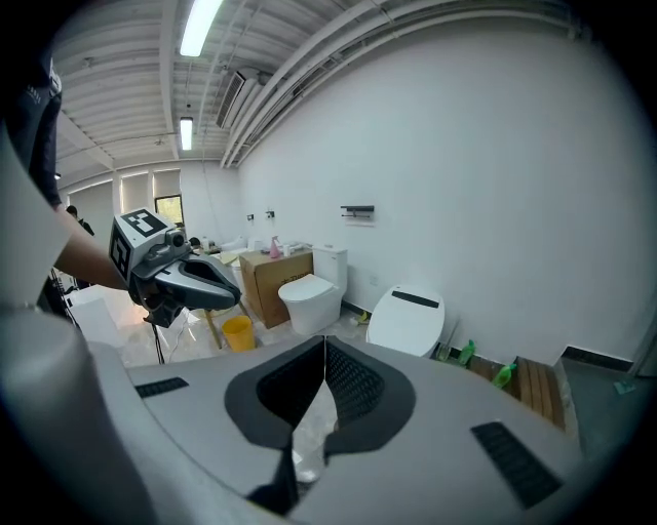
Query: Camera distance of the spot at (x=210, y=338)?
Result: That's 3.8 feet.
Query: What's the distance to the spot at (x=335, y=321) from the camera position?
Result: Maybe 4.9 feet.
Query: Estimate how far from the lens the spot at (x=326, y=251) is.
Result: Approximately 4.5 feet.
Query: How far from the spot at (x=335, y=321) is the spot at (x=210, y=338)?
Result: Straight line: 4.0 feet.
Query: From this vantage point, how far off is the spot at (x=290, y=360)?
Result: Roughly 0.2 feet.
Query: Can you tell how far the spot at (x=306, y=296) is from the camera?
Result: I'd say 3.9 feet.
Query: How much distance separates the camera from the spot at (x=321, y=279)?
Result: Around 4.7 feet.
